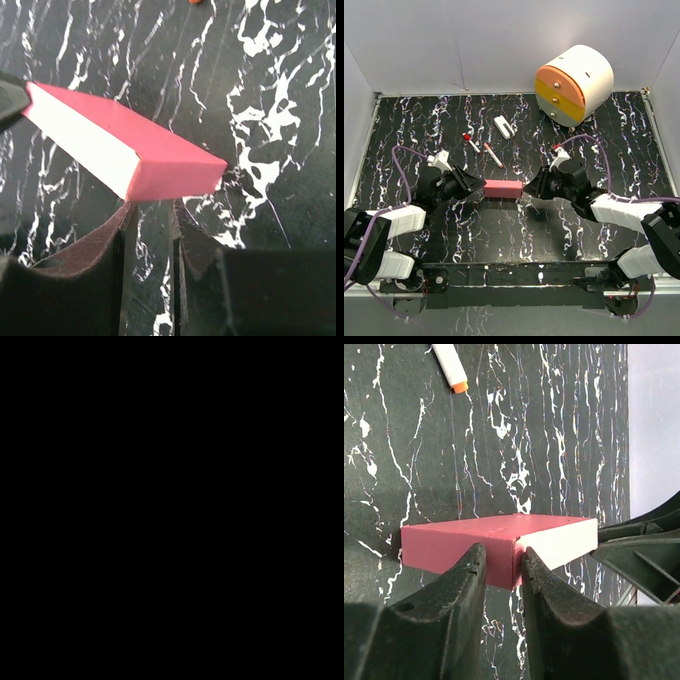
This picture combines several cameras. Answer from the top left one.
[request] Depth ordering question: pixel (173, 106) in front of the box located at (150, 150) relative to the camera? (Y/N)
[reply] N
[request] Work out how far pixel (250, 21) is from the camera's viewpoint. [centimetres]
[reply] Approximately 19.7 centimetres
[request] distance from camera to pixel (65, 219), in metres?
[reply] Approximately 0.318 metres
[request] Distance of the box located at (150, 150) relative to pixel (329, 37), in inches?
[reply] Approximately 4.6 inches
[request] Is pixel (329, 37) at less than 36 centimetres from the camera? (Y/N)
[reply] Y
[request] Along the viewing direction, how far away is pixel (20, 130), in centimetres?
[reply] Approximately 38.9 centimetres
